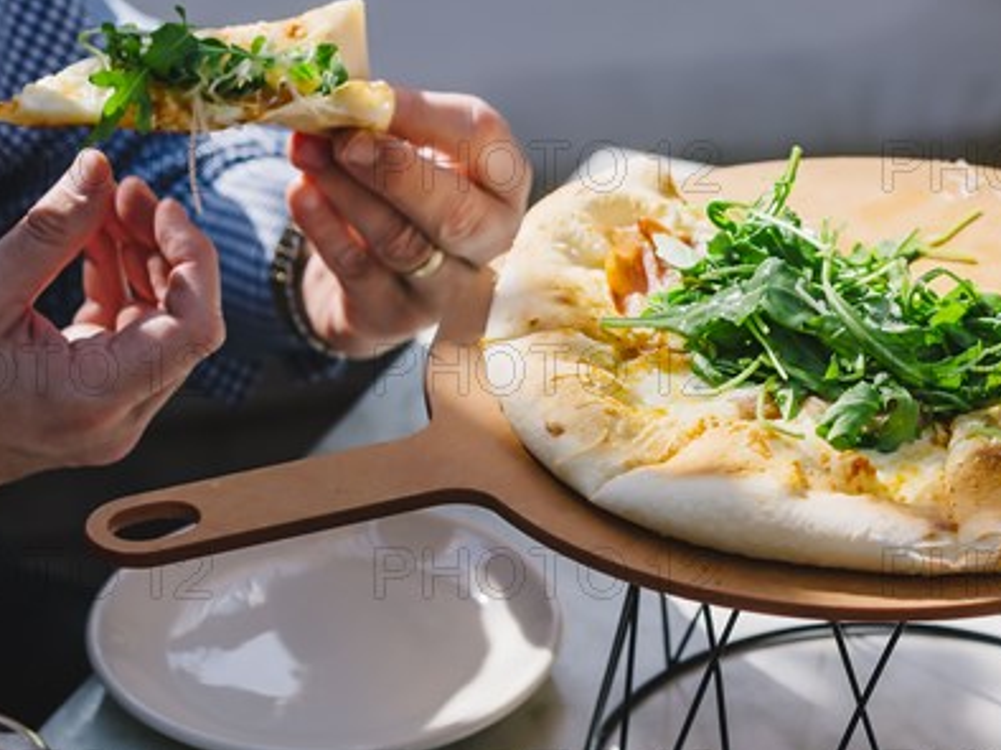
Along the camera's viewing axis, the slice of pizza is 1.222 m out.
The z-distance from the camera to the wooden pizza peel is 0.973 m.
